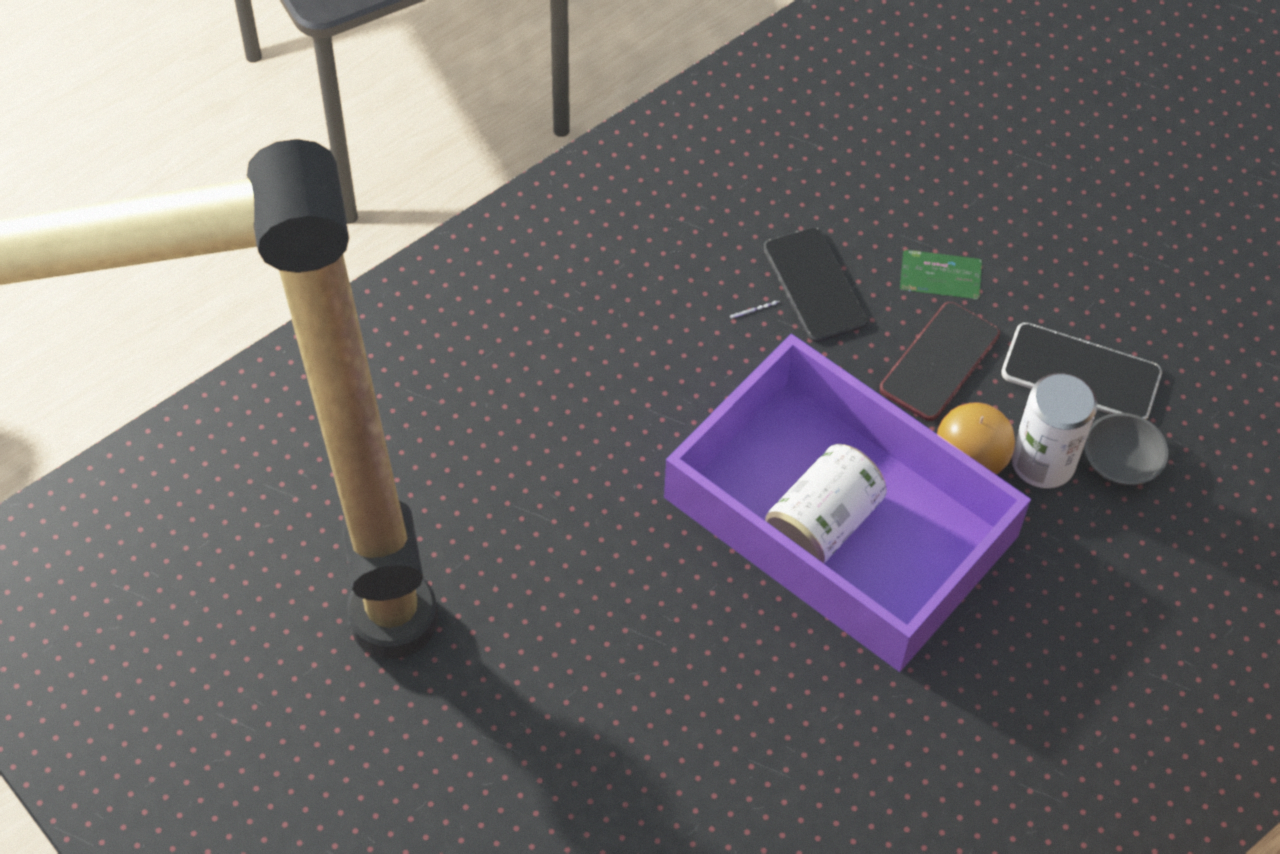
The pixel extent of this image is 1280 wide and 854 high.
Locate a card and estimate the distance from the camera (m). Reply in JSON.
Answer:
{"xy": [941, 274], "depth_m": 2.393}

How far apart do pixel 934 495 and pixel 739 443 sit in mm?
207

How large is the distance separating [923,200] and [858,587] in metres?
0.500

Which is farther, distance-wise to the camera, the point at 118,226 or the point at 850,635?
the point at 850,635

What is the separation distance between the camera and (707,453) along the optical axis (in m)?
2.236

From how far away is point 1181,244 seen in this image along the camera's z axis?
7.946 ft

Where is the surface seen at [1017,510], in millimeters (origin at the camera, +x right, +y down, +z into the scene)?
(370, 82, 2151)

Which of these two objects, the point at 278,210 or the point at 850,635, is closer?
the point at 278,210

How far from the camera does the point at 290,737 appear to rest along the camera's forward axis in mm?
2090

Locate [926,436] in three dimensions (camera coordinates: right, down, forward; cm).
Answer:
(28.7, 0.9, 219.4)

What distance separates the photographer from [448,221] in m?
2.420

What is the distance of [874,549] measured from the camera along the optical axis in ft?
7.241

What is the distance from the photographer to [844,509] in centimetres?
215.6

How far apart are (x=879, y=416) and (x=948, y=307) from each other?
19.8cm

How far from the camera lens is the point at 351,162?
3544 mm

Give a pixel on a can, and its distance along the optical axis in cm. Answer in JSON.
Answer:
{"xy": [1054, 430], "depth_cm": 215.6}

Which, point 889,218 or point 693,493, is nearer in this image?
point 693,493

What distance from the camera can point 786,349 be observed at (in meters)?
2.247

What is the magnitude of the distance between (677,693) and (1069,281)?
2.159ft
